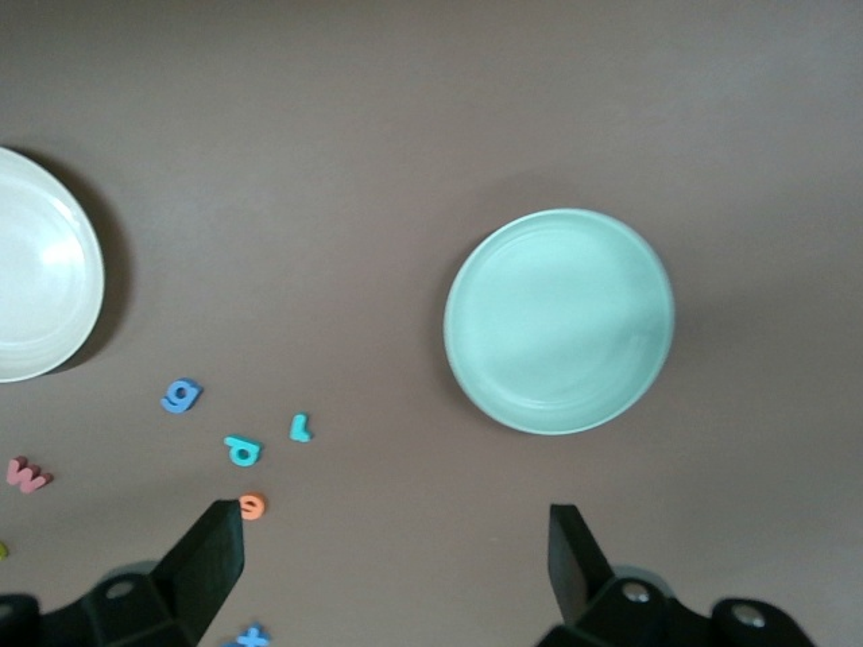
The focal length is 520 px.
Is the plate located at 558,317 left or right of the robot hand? Right
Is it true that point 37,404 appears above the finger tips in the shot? Yes
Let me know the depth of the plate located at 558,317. Approximately 47.2cm
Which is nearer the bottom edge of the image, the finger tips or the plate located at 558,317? The finger tips
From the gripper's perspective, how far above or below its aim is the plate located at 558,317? 3.1cm up
